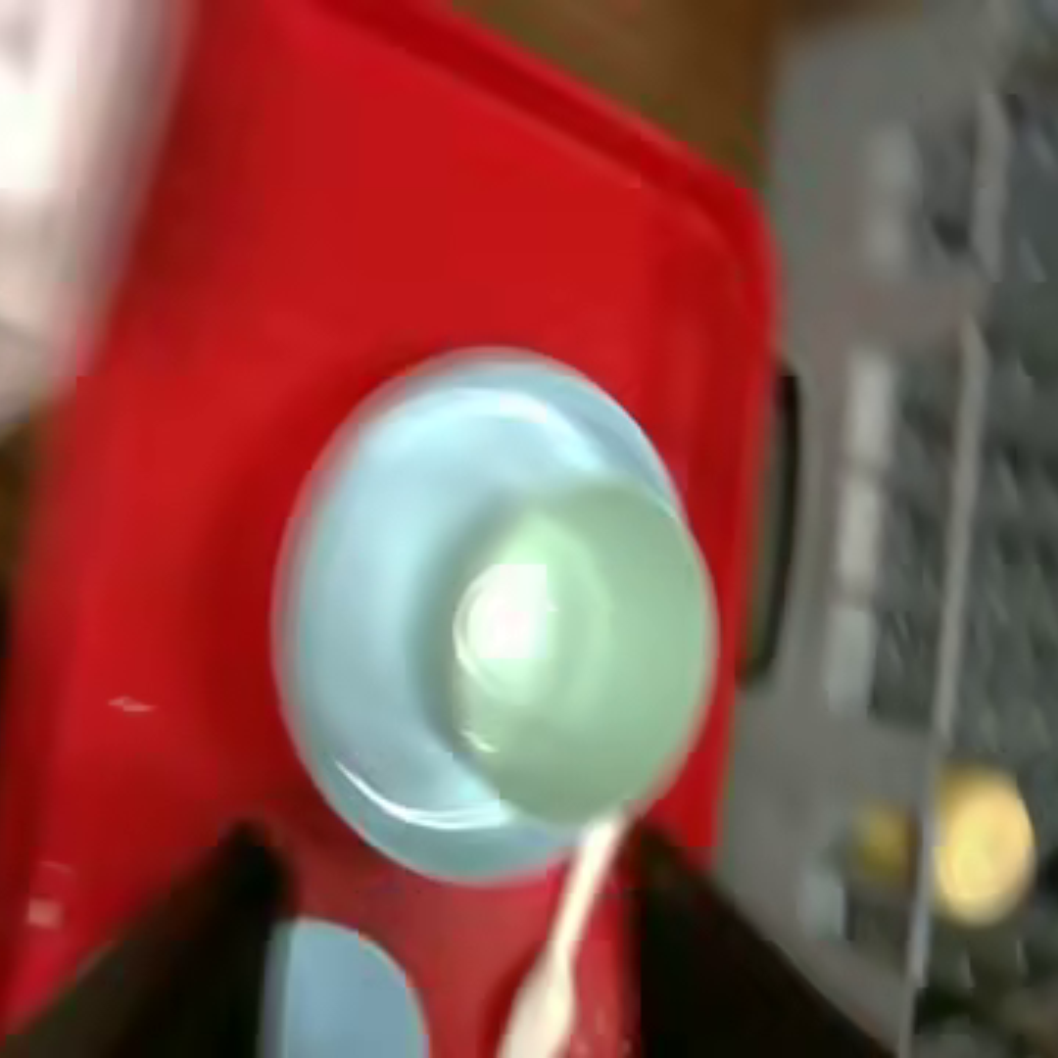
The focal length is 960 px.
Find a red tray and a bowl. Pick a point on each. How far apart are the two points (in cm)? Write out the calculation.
Red tray: at (415, 207), depth ≈ 33.3 cm
Bowl: at (495, 598), depth ≈ 35.9 cm
Offset across the image ≈ 14.1 cm
Depth offset = 35.9 - 33.3 = 2.6 cm
Distance = √(offset across the image² + depth offset²) = √(14.1² + 2.6²) = 14.3 cm
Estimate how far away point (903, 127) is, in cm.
40.1
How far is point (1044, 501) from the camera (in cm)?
56.6
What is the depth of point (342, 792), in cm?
31.9
